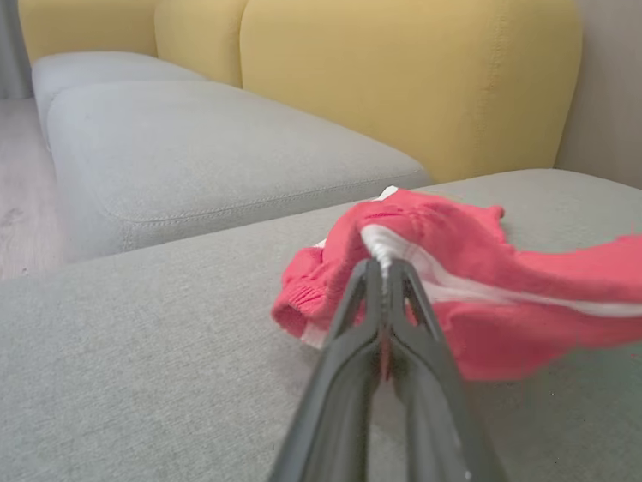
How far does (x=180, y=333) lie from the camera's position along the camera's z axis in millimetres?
284

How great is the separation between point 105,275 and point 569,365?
353 mm

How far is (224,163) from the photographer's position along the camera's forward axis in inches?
25.97

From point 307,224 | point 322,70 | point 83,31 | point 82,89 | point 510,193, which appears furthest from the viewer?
point 83,31

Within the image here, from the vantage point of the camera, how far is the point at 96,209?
23.05 inches

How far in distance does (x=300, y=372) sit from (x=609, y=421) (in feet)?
0.61

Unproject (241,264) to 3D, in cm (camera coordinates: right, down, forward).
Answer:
(-6.6, 2.0, 36.8)

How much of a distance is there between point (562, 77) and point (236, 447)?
874 millimetres

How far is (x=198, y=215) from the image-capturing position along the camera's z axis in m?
0.57

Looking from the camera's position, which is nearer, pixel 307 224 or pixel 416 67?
pixel 307 224

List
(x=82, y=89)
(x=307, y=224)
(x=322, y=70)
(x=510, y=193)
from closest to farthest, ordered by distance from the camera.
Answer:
(x=307, y=224) < (x=510, y=193) < (x=322, y=70) < (x=82, y=89)

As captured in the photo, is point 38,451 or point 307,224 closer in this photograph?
point 38,451

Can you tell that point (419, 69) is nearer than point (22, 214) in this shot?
Yes

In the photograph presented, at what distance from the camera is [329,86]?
1.09 meters

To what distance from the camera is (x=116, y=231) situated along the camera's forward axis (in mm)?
556

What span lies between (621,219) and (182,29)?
6.820 ft

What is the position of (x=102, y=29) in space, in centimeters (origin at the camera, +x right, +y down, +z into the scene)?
(-115.9, -113.1, 238.4)

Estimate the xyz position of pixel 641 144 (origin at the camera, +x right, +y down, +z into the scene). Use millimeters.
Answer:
(635, -194, 741)

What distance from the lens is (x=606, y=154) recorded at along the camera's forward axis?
2.645 ft

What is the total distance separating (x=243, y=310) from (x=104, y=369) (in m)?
0.09

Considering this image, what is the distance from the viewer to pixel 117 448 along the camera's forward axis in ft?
0.69

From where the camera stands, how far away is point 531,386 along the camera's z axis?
0.24 m

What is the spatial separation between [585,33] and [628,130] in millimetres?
223
